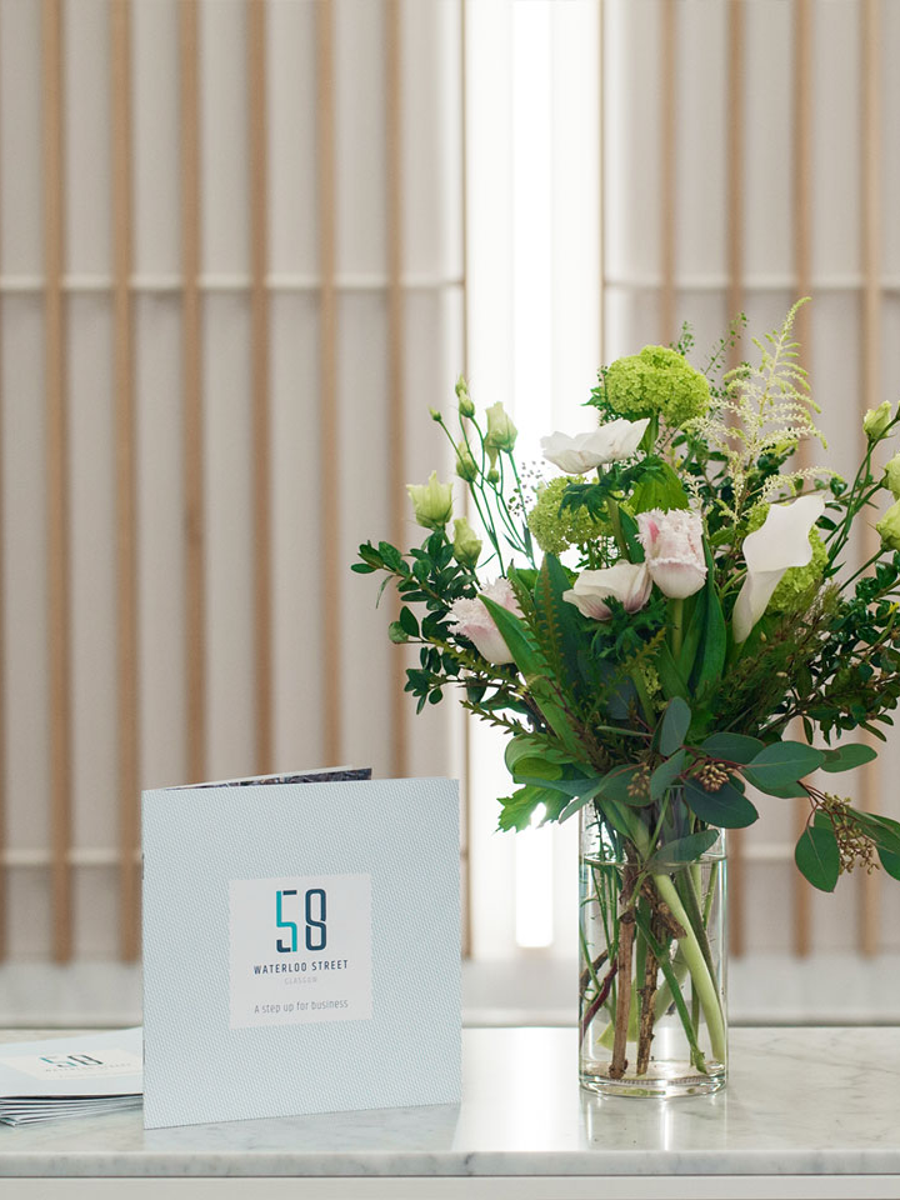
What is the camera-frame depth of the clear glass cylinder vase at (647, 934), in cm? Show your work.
Edge pixels: (597, 808), (595, 1091)
Physical span across the line of sight: about 18.6 cm
Span in the image = sqrt((597 - 595)^2 + (1091 - 808)^2) = 283 px
Focal length: about 3650 px
Depth = focal length * physical span / span in the image = 3650 * 18.6 / 283 = 239.9 cm
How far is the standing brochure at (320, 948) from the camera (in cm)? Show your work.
Edge pixels: (300, 770), (300, 1113)
Physical span across the line of sight: about 22.5 cm
Span in the image = 1113 - 770 = 343 px
Depth = focal length * physical span / span in the image = 3650 * 22.5 / 343 = 239.4 cm
